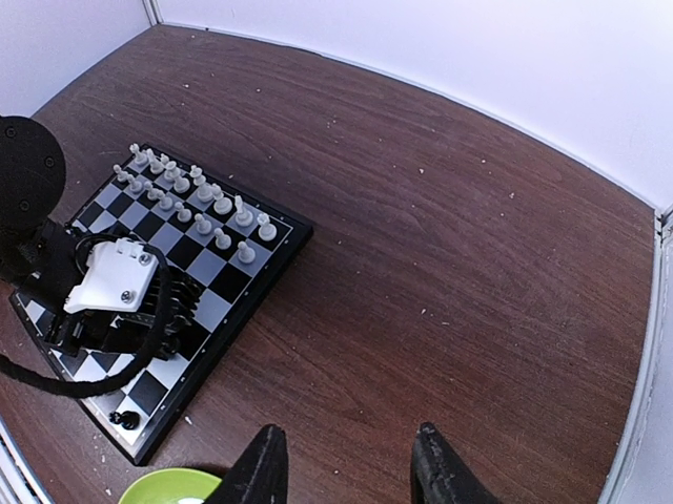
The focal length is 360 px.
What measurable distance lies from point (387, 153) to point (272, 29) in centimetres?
39.2

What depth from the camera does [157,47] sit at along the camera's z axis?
2.011 ft

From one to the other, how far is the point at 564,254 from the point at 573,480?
23.7 centimetres

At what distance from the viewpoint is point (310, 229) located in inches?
13.78

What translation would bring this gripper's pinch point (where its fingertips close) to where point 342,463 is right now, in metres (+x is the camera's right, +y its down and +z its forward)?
(-0.001, 0.118, 0.160)

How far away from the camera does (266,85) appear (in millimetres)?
501

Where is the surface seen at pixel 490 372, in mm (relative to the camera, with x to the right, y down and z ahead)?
(132, 110, 287)

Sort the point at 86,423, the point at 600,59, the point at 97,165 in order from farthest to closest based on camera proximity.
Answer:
the point at 97,165
the point at 600,59
the point at 86,423

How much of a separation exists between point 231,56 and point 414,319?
1.797 feet

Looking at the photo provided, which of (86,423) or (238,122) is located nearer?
(86,423)

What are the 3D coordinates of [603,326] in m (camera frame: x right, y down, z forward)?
(0.275, 0.081, 0.301)

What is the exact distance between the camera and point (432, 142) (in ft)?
1.412

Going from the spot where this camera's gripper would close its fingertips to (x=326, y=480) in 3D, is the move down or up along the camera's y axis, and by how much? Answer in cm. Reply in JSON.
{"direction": "down", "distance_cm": 13.1}

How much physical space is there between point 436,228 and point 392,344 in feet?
0.436

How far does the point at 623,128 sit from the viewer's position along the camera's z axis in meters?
0.364

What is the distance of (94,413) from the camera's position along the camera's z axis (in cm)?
24.9

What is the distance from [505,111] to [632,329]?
350mm

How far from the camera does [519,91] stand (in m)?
0.432

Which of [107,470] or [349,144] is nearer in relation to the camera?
[107,470]

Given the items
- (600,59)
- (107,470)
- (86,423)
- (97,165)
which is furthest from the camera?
(97,165)

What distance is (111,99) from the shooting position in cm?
51.8

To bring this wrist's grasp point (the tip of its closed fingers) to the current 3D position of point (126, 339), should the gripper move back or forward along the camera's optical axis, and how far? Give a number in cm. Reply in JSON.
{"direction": "forward", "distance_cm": 12.7}

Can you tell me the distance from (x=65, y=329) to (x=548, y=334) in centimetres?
40.2

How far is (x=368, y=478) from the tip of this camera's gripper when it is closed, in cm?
20.1

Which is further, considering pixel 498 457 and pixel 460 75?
pixel 460 75

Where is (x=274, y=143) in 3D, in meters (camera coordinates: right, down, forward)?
(-0.084, -0.133, 0.432)

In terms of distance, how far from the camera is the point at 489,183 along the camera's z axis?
15.57 inches
